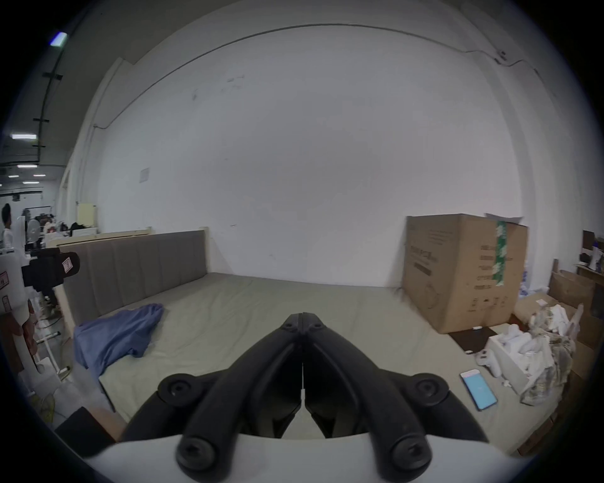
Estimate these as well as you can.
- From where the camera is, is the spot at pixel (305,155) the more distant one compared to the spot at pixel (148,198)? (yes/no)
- No.
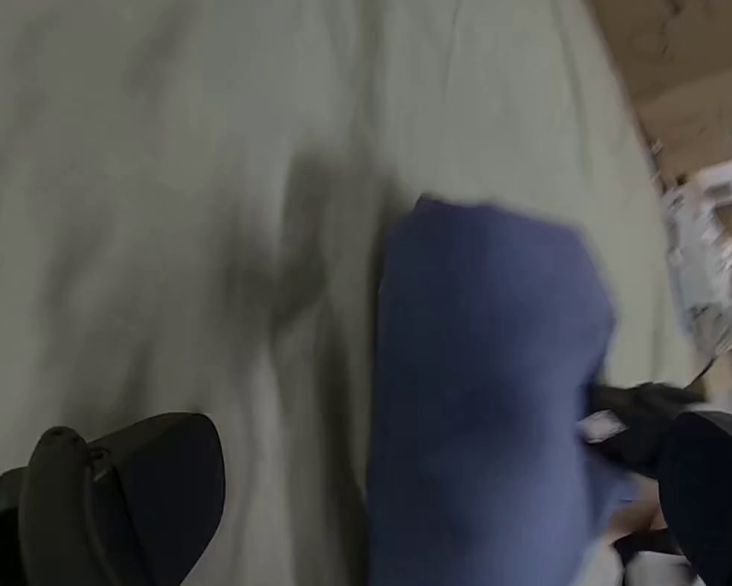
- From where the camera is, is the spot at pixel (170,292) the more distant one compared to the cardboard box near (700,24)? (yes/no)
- No.
